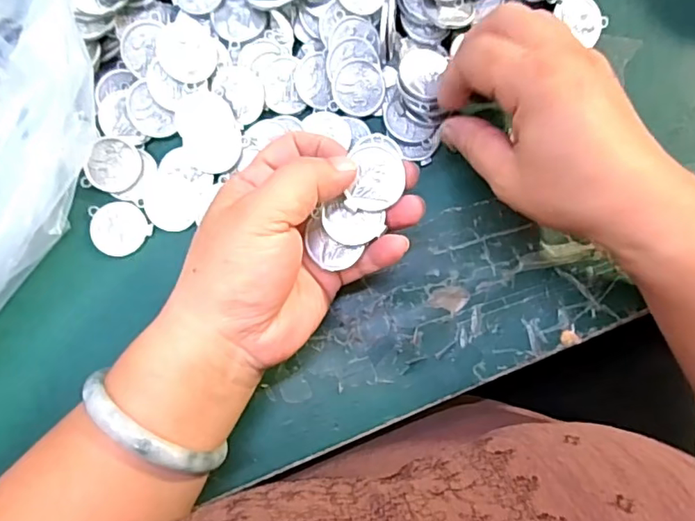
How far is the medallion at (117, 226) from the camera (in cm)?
29.1
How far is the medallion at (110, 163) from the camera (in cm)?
29.1
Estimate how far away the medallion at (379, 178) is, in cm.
24.7
